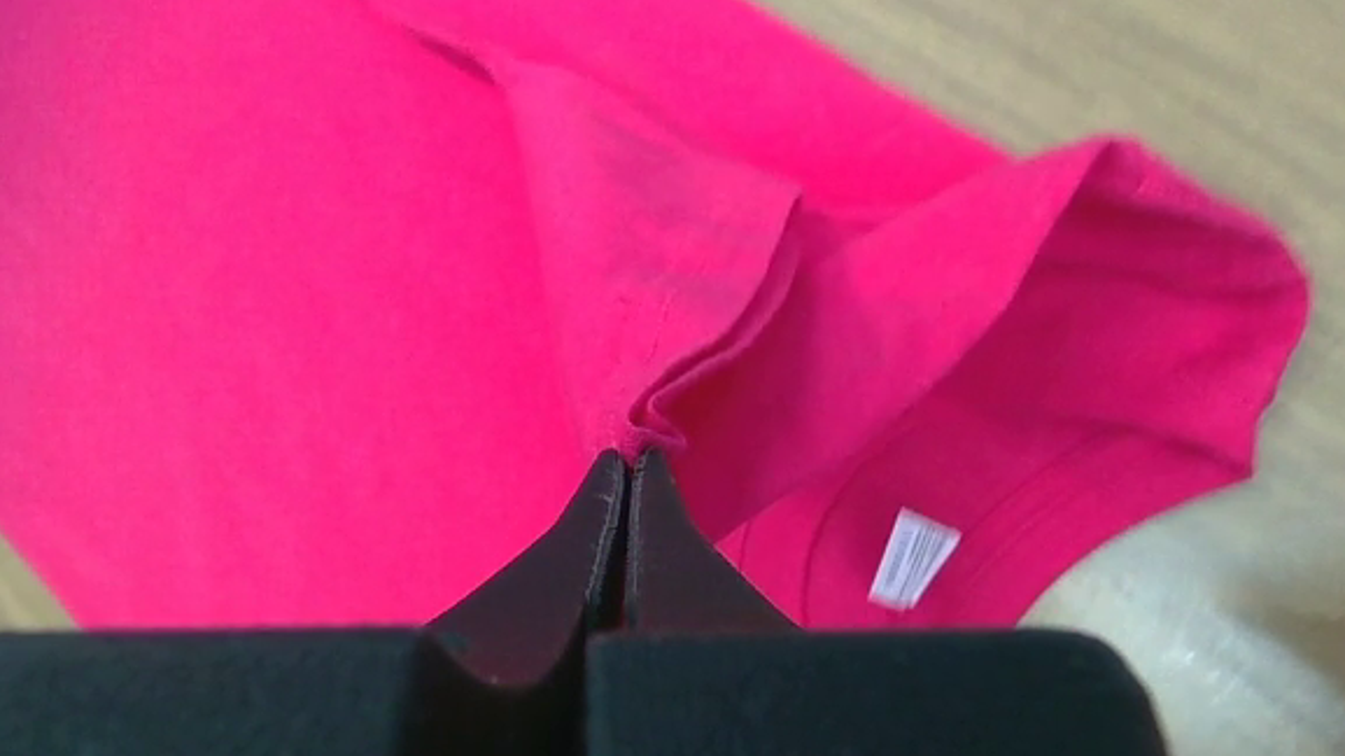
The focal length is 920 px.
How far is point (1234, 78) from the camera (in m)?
0.28
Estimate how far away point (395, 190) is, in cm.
36.7
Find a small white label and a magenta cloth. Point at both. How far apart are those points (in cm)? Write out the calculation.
Small white label: pixel (919, 547), depth ≈ 28.0 cm
Magenta cloth: pixel (364, 190), depth ≈ 37.2 cm
Difference across the image ≈ 23.7 cm
Depth difference = 37.2 − 28.0 = 9.2 cm
Total distance = √(difference across the image² + depth difference²) = √(23.7² + 9.2²) = 25.4 cm
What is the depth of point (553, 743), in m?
0.05
